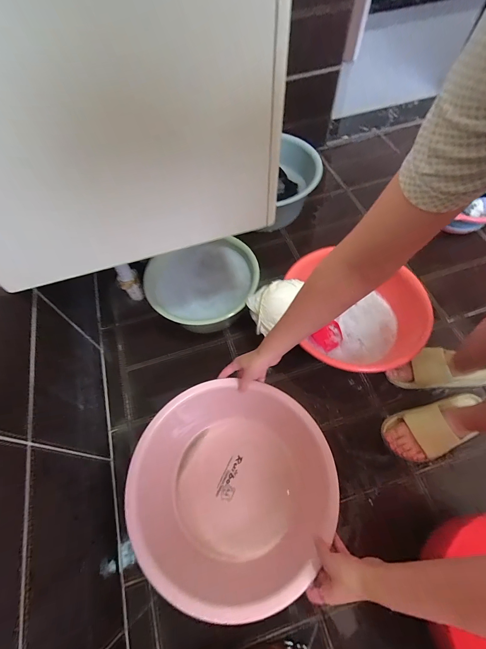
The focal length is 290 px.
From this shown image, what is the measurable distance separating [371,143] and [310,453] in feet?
4.168

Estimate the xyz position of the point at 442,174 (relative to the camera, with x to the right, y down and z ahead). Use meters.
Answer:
(0.155, -0.116, 0.228)

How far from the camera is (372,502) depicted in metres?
0.639

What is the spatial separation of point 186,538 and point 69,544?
0.200m

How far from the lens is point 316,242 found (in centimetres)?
105.6

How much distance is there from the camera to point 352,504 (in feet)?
2.091

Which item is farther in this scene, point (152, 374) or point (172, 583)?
point (152, 374)

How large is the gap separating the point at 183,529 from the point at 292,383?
0.400m

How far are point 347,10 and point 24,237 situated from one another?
114.7 cm

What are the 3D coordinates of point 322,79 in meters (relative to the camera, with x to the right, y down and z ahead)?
(0.272, -0.840, 1.004)

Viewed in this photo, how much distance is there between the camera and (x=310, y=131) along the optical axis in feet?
3.735

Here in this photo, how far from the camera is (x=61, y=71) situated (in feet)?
0.824

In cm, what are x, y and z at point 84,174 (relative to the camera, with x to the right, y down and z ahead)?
(-20.7, -19.5, 37.6)

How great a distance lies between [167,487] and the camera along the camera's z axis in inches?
21.82

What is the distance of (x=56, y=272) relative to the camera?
0.483 meters

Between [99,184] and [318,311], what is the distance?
349mm

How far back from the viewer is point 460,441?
2.134ft

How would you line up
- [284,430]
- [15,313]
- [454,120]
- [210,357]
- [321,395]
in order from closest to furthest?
[454,120] < [15,313] < [284,430] < [321,395] < [210,357]

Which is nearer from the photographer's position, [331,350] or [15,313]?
[15,313]

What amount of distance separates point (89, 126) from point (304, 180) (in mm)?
905

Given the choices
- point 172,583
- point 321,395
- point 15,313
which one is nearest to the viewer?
point 172,583

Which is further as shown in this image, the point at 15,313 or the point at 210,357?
the point at 210,357

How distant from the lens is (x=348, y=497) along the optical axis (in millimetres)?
646
